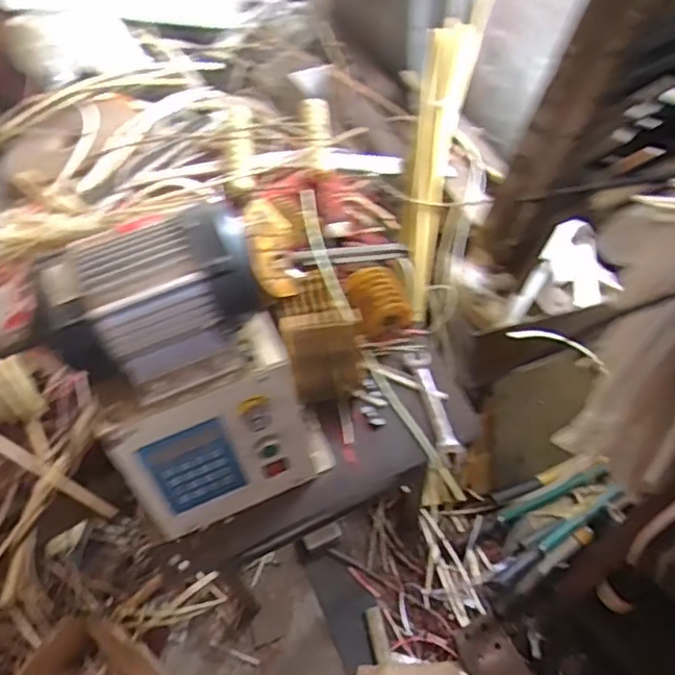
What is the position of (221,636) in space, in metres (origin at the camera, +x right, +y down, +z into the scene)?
(-0.234, 0.602, 1.284)

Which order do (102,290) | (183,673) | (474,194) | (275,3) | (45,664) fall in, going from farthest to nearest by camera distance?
(275,3), (474,194), (183,673), (45,664), (102,290)

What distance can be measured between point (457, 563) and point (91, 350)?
36.62 inches

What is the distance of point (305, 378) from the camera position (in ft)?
2.886

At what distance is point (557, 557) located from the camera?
4.023ft

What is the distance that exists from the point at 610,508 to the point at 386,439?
1.717ft

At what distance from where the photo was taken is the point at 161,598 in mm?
1289

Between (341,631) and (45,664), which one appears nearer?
(45,664)

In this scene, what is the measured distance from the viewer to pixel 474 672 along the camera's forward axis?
3.867ft

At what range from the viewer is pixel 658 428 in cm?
63.9

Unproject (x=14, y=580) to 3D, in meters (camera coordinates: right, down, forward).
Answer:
(-0.451, 0.339, 0.890)

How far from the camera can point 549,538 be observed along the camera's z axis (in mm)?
1257

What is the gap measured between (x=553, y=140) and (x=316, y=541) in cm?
90.3

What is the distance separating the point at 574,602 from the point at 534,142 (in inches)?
32.92

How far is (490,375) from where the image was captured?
3.932 feet

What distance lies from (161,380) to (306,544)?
30.27 inches

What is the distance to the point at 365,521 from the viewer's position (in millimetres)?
1370

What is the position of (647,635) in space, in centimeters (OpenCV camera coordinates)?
(50.5, 48.7, 104.1)

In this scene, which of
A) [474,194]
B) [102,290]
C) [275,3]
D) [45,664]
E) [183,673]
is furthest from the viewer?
[275,3]

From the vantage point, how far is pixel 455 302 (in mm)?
1369

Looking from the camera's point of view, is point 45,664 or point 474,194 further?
point 474,194

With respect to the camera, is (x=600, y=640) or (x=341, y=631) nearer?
(x=600, y=640)

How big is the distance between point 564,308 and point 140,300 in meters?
0.953
